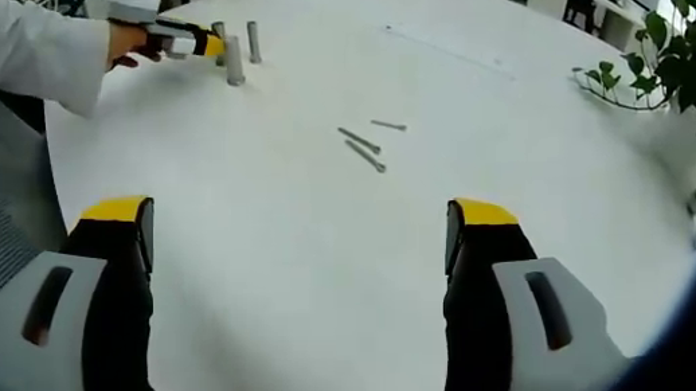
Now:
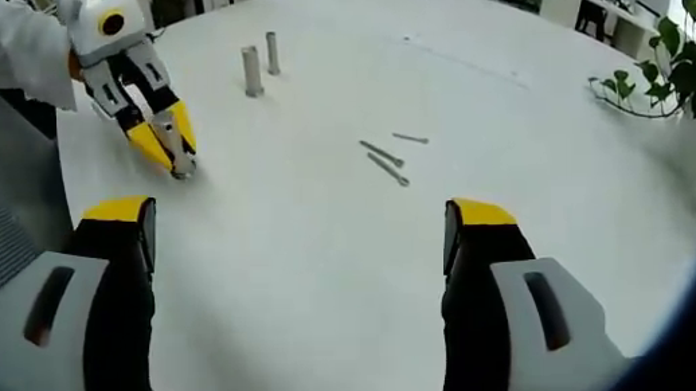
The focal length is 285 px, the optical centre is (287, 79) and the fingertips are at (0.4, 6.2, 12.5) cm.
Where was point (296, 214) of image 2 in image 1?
[276, 201]
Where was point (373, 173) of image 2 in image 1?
[351, 160]
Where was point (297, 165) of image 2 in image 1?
[277, 153]
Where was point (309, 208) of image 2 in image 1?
[289, 195]
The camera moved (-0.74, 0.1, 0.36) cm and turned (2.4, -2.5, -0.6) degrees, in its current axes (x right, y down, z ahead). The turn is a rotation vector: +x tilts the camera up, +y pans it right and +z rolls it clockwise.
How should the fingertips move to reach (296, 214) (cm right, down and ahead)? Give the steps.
Match in image 1: (276, 201)
Lens distortion: small
Corrected for the turn = (276, 201) rotated by (-2.4, 2.5, 0.6) degrees = (287, 215)
Disparity in x = 287 - 296 = -9 px, too small to triangulate
Depth by eye ≈ 21.9 cm
Right of the camera ≈ 0.7 cm
Down from the camera ≈ 11.3 cm
From the fingertips = (right, down, depth) - fingertips = (0.7, 11.3, 21.9) - (0.4, 6.2, 12.5) = (0.3, 5.1, 9.4) cm
Would closing now pinch that exact spot? no
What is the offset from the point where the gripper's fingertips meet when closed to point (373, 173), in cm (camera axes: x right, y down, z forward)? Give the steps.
Match in image 1: (351, 160)
Lens distortion: small
Corrected for the turn = (351, 160) rotated by (-2.4, 2.5, 0.6) degrees = (364, 175)
Disparity in x = 364 - 373 = -9 px, too small to triangulate
Depth by eye ≈ 25.1 cm
Right of the camera ≈ 8.1 cm
Down from the camera ≈ 8.9 cm
From the fingertips = (right, down, depth) - fingertips = (8.1, 8.9, 25.1) - (0.4, 6.2, 12.5) = (7.7, 2.7, 12.6) cm
Would closing now pinch that exact spot? no
